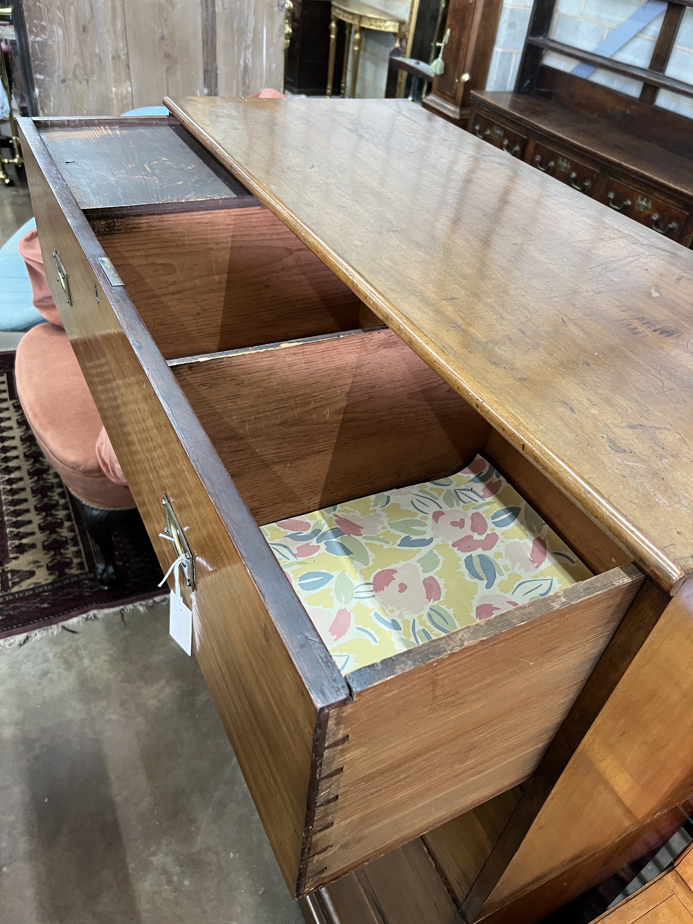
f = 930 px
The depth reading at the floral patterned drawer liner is 121 centimetres.
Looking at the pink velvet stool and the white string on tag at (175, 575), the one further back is the pink velvet stool.
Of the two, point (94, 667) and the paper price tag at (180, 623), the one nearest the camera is the paper price tag at (180, 623).
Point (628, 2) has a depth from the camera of 241 centimetres.
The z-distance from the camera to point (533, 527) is 125 centimetres.
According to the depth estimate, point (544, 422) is 81 centimetres from the camera.
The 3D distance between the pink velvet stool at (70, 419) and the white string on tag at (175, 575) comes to 79 centimetres.
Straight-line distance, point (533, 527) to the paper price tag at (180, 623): 50 centimetres.
